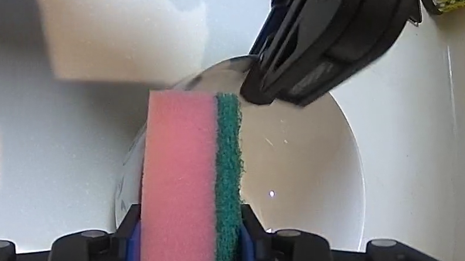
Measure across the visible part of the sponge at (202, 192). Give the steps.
Actual span ≈ 2.8 cm
Opposite edges: (141, 191), (239, 193)
Span in the image = sqrt((239 - 141)^2 + (193 - 191)^2) = 98 px
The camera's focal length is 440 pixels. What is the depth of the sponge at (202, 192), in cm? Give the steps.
Depth = focal length * actual span / span in the image = 440 * 2.8 / 98 = 12.6 cm
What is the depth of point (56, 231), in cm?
22.5
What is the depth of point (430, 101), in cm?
45.7
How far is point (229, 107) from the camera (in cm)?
13.5
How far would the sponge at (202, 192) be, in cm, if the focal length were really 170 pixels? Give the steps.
Depth = focal length * actual span / span in the image = 170 * 2.8 / 98 = 4.9 cm
